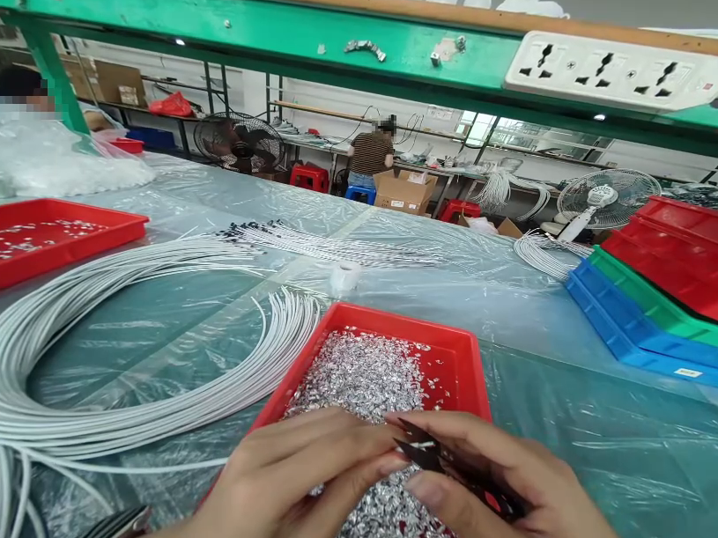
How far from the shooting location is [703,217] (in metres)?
0.46

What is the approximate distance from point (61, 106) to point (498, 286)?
4.426ft

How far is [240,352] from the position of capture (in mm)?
429

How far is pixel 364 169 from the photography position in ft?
8.00

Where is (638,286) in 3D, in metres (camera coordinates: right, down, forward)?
(0.563, 0.047, 0.516)

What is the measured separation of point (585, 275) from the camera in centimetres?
68.7

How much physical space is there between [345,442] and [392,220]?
3.231ft

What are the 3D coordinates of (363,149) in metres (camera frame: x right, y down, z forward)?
(0.051, -1.399, 2.376)

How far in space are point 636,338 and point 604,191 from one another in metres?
1.35

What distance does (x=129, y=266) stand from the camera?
54.3 centimetres

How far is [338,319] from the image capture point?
494 millimetres

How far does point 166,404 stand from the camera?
307 millimetres

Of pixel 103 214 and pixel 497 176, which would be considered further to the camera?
pixel 497 176

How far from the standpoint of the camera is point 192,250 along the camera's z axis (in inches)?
25.11

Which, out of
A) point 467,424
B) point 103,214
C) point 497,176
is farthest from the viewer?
point 497,176

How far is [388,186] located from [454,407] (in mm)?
1473

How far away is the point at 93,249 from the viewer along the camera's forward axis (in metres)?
0.59

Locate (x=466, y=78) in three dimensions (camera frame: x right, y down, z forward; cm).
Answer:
(11.5, -26.9, 27.3)

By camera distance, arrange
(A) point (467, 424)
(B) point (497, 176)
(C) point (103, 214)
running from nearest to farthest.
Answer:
1. (A) point (467, 424)
2. (C) point (103, 214)
3. (B) point (497, 176)

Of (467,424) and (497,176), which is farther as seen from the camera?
(497,176)

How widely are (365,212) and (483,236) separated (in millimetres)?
473

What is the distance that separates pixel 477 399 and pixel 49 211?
1.03m
